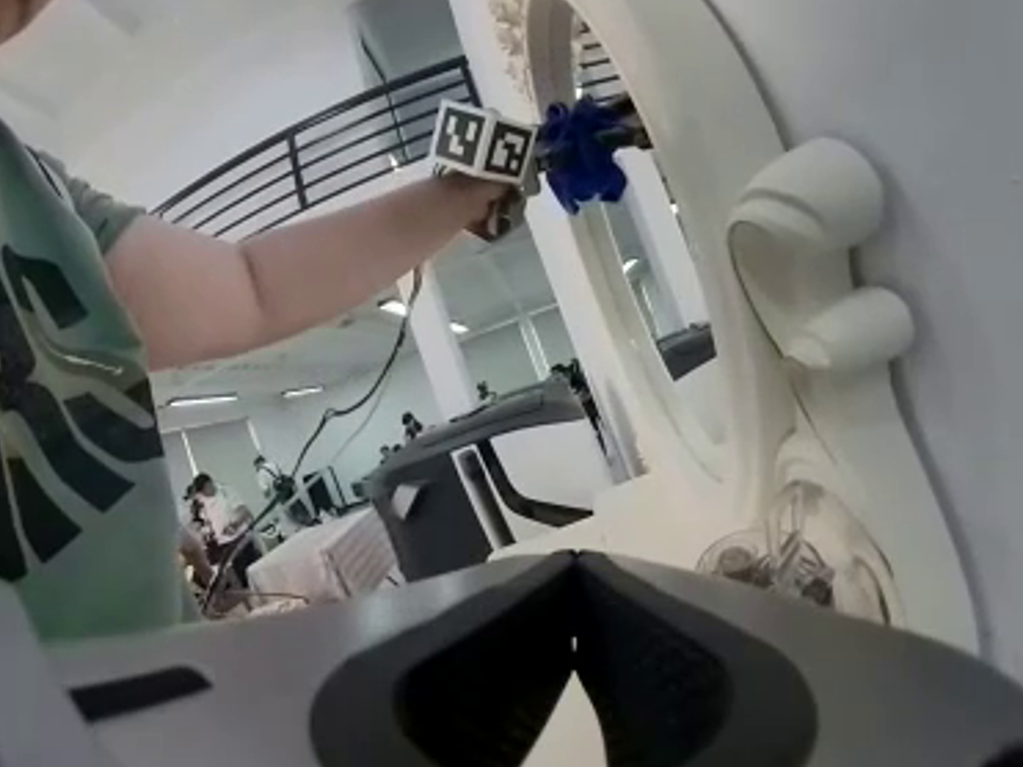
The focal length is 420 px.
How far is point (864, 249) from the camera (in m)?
0.148
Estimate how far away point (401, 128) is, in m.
3.080
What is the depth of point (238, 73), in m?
2.920
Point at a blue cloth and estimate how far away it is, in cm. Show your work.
Pixel: (577, 142)
Edge pixels: (574, 110), (602, 199)
Apparent span = √((602 − 574)² + (199 − 110)²) = 93 px
Physical span ≈ 11.9 cm
Depth = focal length × physical span / apparent span = 420 × 11.9 / 93 = 53.7 cm
